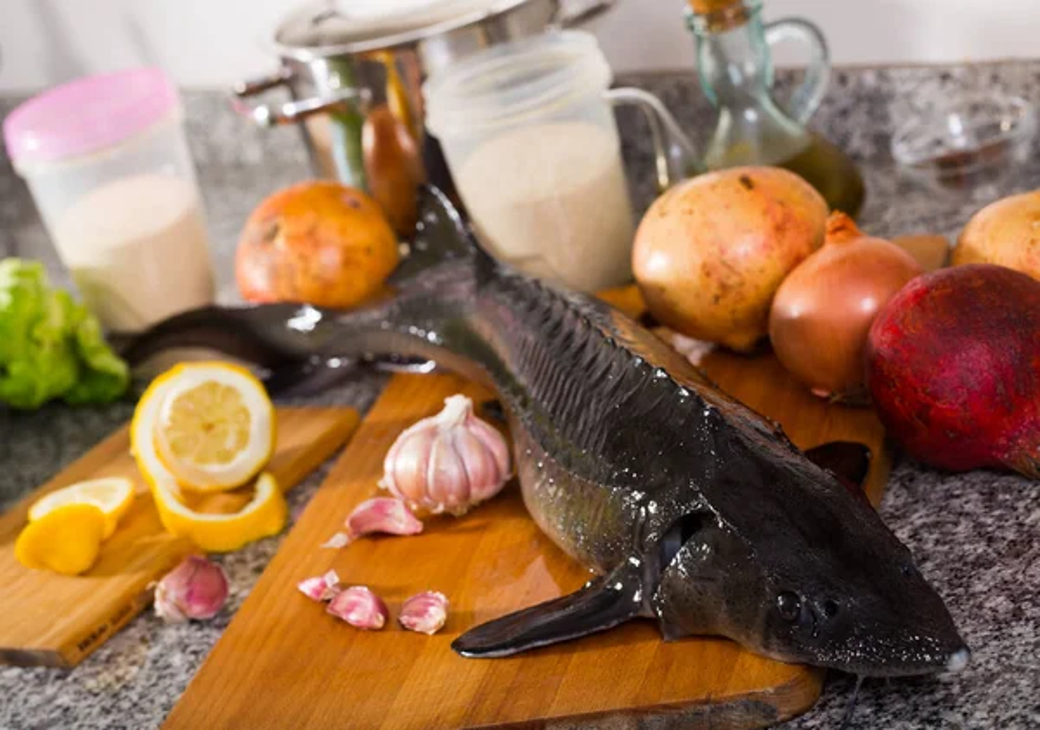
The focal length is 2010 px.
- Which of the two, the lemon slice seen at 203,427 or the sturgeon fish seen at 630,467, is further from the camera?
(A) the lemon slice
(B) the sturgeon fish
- (A) the lemon slice
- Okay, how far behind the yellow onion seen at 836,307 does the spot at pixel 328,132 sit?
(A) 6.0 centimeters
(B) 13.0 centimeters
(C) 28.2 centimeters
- (C) 28.2 centimeters
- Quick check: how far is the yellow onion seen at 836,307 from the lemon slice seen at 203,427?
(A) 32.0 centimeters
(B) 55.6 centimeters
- (A) 32.0 centimeters
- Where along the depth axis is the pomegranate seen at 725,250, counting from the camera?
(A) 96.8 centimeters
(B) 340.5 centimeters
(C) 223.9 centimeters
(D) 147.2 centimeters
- (A) 96.8 centimeters
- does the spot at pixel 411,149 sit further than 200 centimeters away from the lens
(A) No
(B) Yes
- (A) No
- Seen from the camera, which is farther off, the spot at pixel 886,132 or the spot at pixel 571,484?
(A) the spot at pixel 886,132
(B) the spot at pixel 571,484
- (A) the spot at pixel 886,132
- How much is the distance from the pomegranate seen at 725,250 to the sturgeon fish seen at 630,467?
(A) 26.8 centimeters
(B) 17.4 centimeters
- (B) 17.4 centimeters
